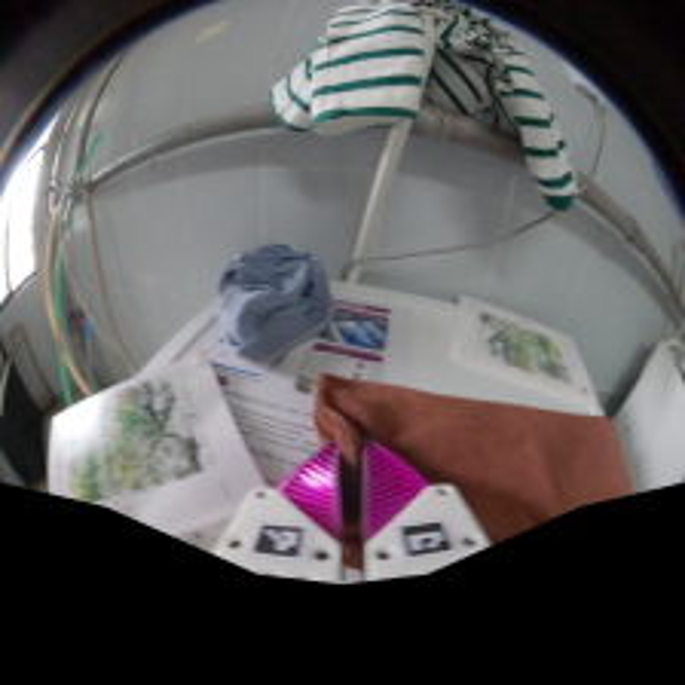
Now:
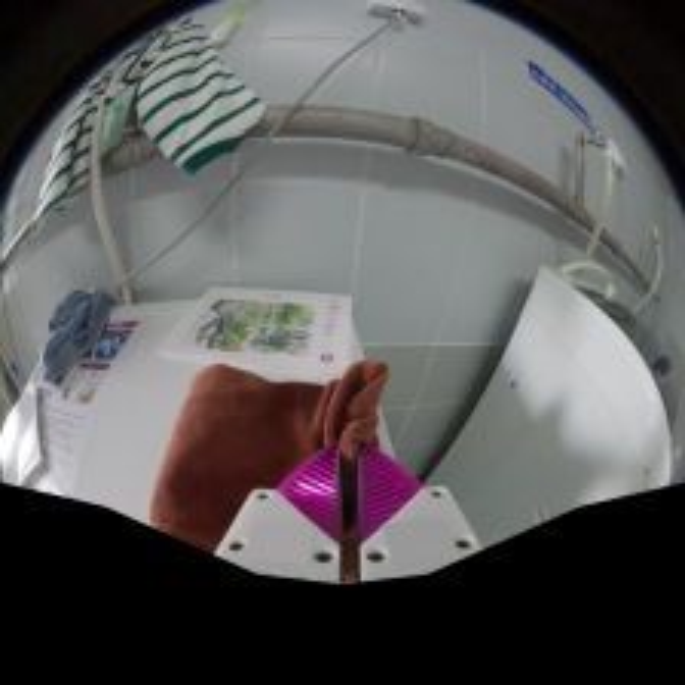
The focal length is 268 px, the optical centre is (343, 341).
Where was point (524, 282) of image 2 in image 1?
[645, 348]
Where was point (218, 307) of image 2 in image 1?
[487, 321]
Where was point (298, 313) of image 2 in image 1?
[550, 345]
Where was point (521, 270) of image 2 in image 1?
[645, 337]
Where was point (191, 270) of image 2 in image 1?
[443, 272]
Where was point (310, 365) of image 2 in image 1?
[578, 395]
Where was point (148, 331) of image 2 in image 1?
[412, 326]
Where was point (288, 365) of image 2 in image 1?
[568, 392]
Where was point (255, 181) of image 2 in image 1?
[526, 213]
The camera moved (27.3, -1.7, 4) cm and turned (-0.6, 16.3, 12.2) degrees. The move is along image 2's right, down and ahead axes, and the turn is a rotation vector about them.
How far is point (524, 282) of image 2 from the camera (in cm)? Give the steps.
In image 1: (645, 348)
Lens distortion: too large to triangulate
Depth ≈ 48.9 cm
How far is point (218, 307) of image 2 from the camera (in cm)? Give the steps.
In image 1: (487, 321)
Lens distortion: too large to triangulate
Depth ≈ 35.4 cm
